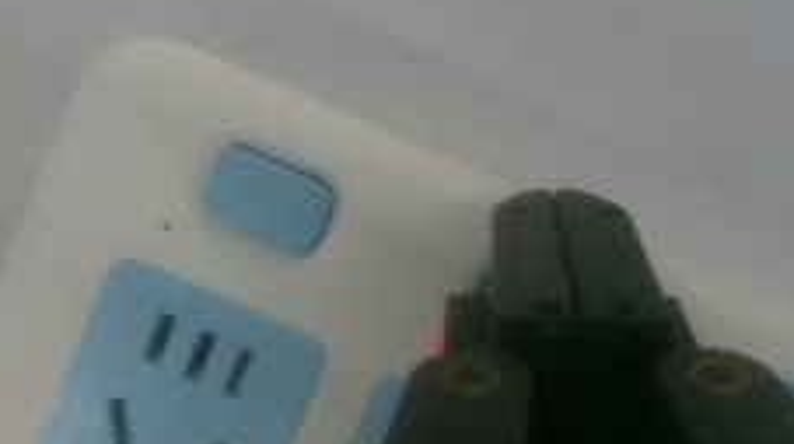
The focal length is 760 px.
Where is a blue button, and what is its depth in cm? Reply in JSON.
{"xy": [267, 197], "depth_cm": 10.9}
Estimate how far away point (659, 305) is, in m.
0.078
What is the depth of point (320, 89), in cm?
13.8
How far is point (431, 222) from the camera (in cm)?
11.0
